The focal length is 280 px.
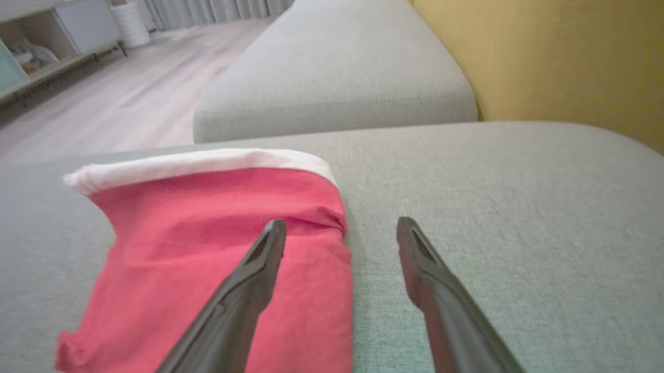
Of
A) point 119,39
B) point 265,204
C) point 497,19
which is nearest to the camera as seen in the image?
point 265,204

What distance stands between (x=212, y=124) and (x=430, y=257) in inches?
21.64

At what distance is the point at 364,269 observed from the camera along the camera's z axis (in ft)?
0.583

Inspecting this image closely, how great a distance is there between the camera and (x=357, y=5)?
3.321ft

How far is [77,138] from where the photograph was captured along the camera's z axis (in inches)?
52.95

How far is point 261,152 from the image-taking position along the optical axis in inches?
7.41

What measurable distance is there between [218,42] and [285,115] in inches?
97.02

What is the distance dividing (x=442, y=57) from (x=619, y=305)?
0.558m

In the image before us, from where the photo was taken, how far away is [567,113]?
0.405m

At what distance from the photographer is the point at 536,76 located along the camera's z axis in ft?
1.318

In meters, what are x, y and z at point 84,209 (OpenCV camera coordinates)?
(-0.237, 0.022, 0.260)

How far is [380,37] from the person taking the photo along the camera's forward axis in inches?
26.48

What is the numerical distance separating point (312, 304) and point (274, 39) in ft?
2.593

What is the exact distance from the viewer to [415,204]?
221mm

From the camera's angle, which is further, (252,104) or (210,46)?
(210,46)

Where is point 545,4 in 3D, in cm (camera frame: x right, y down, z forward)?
(28.1, -24.0, 35.9)

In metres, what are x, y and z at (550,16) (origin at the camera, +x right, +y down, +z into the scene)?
(0.287, -0.225, 0.359)

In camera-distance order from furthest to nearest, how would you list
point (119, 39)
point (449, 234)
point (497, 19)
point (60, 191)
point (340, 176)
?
point (119, 39) > point (497, 19) > point (60, 191) > point (340, 176) > point (449, 234)

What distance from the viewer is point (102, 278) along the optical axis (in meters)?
0.159

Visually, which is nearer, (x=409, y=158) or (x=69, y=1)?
(x=409, y=158)

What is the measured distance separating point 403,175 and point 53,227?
1.063 feet

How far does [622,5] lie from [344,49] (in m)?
0.448

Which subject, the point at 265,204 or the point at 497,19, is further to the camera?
the point at 497,19
